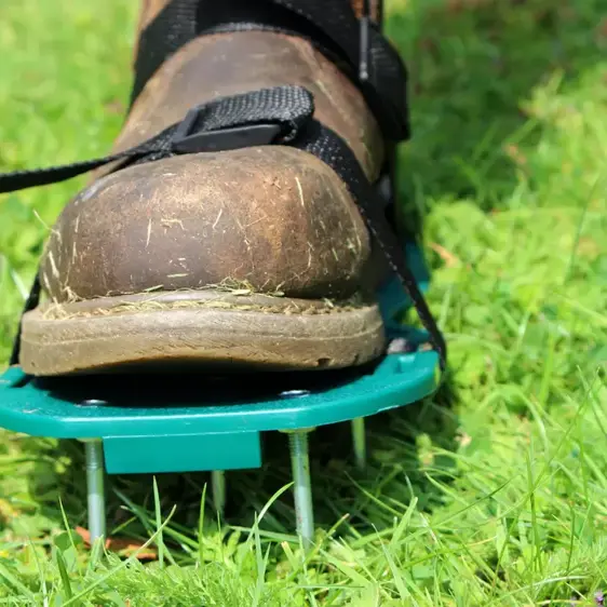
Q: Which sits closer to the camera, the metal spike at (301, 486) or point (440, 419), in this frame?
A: The metal spike at (301, 486)
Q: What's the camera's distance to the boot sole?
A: 15.9 inches
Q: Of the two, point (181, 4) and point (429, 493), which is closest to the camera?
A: Point (429, 493)
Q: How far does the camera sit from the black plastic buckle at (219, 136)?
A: 18.2 inches
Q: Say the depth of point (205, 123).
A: 18.6 inches
